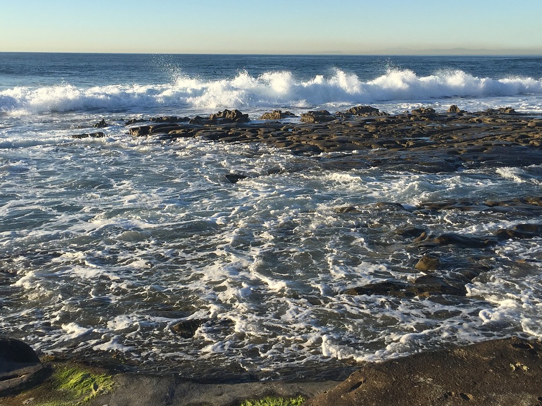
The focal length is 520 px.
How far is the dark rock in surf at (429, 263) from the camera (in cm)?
683.2
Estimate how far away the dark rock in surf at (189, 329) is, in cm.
527.3
